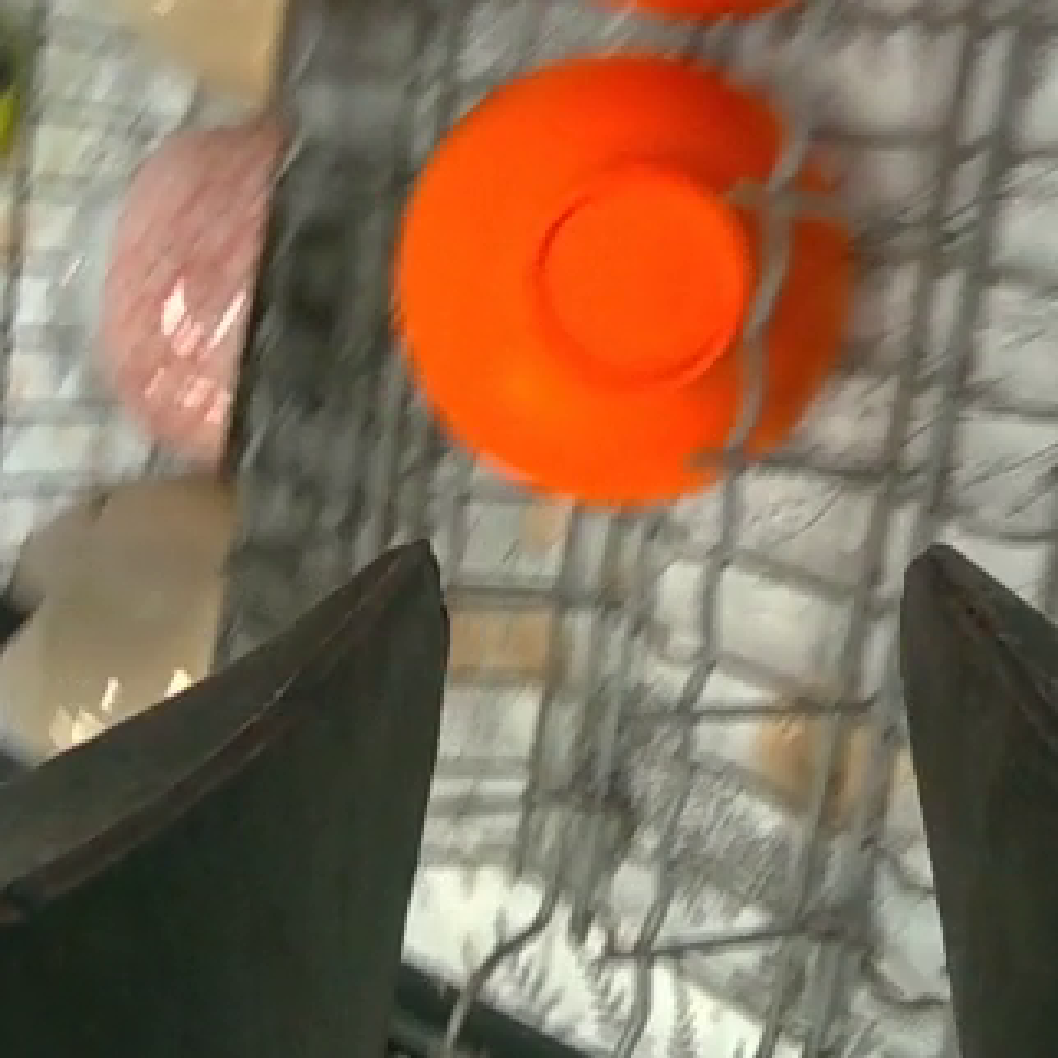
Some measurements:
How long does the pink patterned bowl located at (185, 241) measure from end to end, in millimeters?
92 mm

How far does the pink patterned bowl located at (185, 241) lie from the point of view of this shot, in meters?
0.405 m

